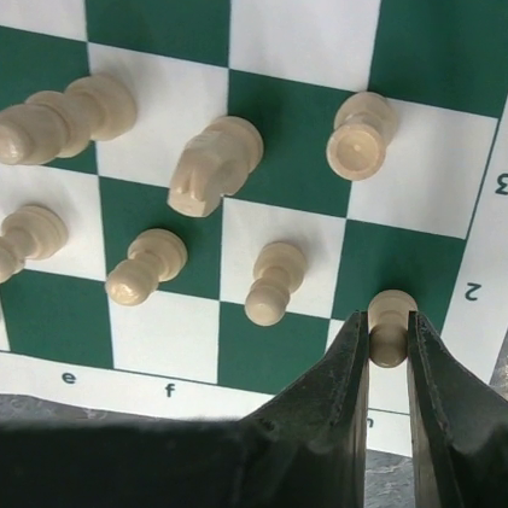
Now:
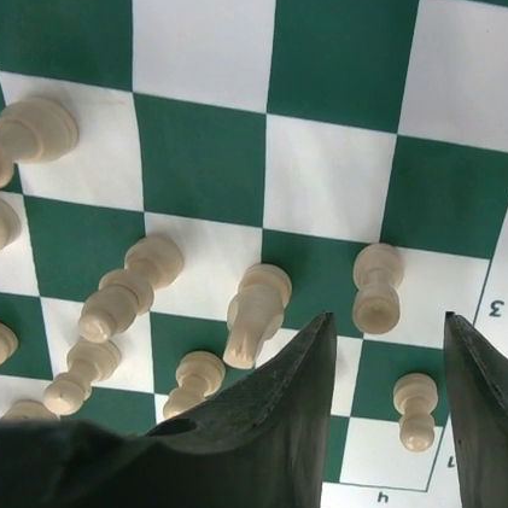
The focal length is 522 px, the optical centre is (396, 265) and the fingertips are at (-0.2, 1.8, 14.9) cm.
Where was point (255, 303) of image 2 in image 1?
[213, 143]
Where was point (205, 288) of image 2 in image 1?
[162, 145]
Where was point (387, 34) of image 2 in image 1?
out of view
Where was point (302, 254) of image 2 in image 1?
[275, 104]
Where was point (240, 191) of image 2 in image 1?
[201, 19]
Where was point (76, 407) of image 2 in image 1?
[6, 275]
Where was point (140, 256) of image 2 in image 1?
[81, 90]
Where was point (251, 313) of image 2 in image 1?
[206, 148]
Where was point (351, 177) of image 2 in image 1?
[334, 3]
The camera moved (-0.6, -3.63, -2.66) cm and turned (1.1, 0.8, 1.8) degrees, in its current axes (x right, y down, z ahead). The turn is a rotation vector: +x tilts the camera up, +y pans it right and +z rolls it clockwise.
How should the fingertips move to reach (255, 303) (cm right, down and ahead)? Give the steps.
Same point in image 1: (213, 143)
Lens distortion: small
With the camera's turn undone = (213, 143) rotated by (-1.1, -0.8, -1.8) degrees = (202, 159)
Shift in y = 159 - 303 = -144 px
Pixels from centre = 159 - 265 = -106 px
Depth = (focal length * move down - pixels from centre * move ahead) / shift = (522 * (-3.63) - (-106) * (-2.66)) / (-144) = (-1894.86 - 281.96) / (-144) = -2176.82 / (-144) = 15.1 cm
Right of the camera = (x - centre x) * depth / focal length = (255 - 396) * 15.1 / 522 = -4.1 cm
Down from the camera = (y - centre y) * depth / focal length = (303 - 265) * 15.1 / 522 = 1.1 cm
Offset = (right, down, depth) - fingertips = (-4.1, 1.1, 15.1) - (-0.2, 1.8, 14.9) = (-3.9, -0.7, 0.2) cm
Would closing now pinch that exact spot? maybe
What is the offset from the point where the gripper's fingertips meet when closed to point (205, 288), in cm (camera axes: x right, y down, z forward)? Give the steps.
Same point in image 1: (162, 145)
Lens distortion: small
With the camera's turn undone = (162, 145) rotated by (-1.1, -0.8, -1.8) degrees = (151, 162)
Shift in y = 162 - 288 = -126 px
Pixels from centre = 162 - 265 = -103 px
Depth = (focal length * move down - pixels from centre * move ahead) / shift = (522 * (-3.63) - (-103) * (-2.66)) / (-126) = (-1894.86 - 273.98) / (-126) = -2168.84 / (-126) = 17.2 cm
Right of the camera = (x - centre x) * depth / focal length = (205 - 396) * 17.2 / 522 = -6.3 cm
Down from the camera = (y - centre y) * depth / focal length = (288 - 265) * 17.2 / 522 = 0.8 cm
Offset = (right, down, depth) - fingertips = (-6.3, 0.8, 17.2) - (-0.2, 1.8, 14.9) = (-6.1, -1.0, 2.3) cm
Would closing now pinch that exact spot? no
